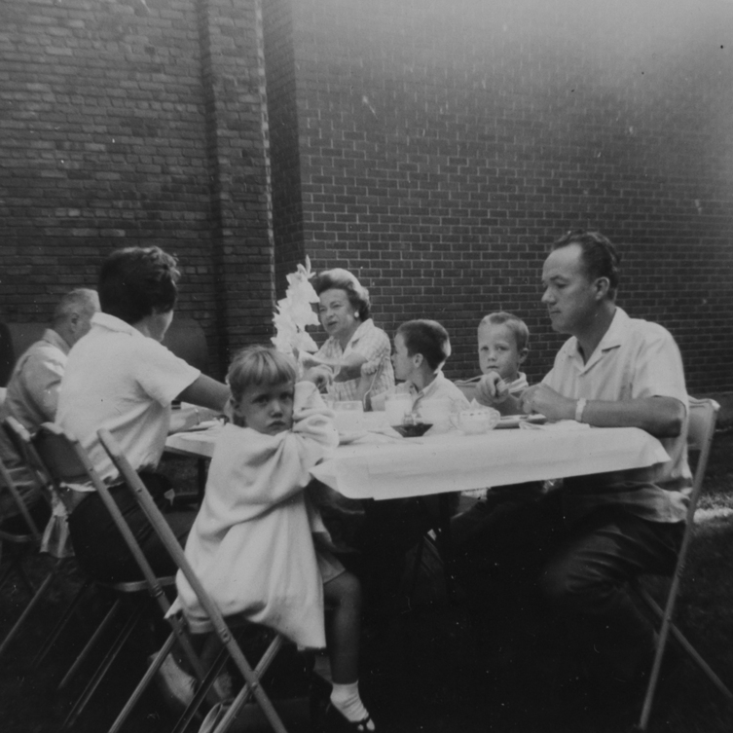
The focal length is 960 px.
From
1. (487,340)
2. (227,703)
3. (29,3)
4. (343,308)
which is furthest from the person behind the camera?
(29,3)

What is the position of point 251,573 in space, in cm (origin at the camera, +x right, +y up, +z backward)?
(-32, -59, -271)

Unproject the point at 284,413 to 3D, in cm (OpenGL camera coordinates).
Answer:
(-25, -14, -295)

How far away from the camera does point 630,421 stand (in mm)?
3161

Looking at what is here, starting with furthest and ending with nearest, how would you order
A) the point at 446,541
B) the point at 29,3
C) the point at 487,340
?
1. the point at 29,3
2. the point at 487,340
3. the point at 446,541

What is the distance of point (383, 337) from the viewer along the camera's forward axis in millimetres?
5733

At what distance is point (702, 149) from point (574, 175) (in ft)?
5.90

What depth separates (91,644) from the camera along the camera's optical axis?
3.48m

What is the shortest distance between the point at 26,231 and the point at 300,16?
121 inches

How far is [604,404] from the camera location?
3.21 meters

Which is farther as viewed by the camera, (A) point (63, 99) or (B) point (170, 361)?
(A) point (63, 99)

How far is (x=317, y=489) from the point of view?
294cm

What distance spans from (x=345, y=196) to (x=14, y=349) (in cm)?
324

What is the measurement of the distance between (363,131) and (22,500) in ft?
18.6

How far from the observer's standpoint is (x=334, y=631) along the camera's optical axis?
9.39 ft

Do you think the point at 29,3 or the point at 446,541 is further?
the point at 29,3

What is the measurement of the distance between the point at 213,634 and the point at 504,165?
7.61 metres

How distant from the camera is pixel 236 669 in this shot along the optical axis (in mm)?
3445

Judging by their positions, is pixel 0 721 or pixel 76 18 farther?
pixel 76 18

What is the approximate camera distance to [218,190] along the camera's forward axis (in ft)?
29.2

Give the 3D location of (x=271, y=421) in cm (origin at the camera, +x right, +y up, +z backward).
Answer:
(-29, -17, -293)

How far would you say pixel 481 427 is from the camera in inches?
126

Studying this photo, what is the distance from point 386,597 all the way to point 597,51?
7706 millimetres
